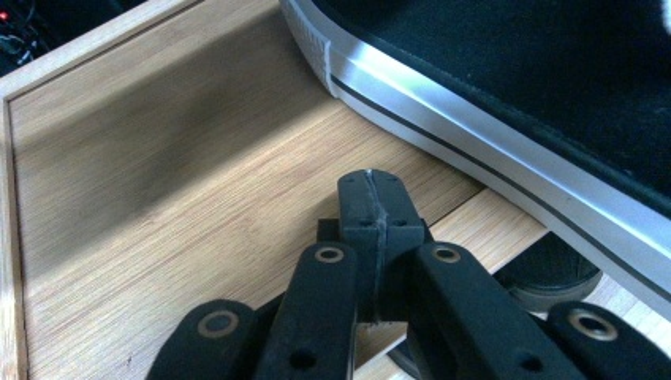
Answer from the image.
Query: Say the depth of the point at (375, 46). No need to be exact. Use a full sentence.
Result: The point at (375, 46) lies at roughly 0.12m from the camera.
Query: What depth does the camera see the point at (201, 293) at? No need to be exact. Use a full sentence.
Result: From where the picture was taken, the point at (201, 293) is about 0.11m away.
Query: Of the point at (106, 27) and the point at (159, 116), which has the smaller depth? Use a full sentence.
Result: Between the point at (159, 116) and the point at (106, 27), the nearer to the camera turns out to be the point at (159, 116).
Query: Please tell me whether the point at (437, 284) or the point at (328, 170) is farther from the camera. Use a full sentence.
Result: When the point at (437, 284) and the point at (328, 170) are compared by camera distance, the farther is the point at (328, 170).
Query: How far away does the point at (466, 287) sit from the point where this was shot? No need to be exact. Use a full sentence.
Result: The point at (466, 287) sits 0.06m from the camera.
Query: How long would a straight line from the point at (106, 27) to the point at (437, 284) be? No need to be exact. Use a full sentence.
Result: The Euclidean distance from the point at (106, 27) to the point at (437, 284) measures 0.22m.
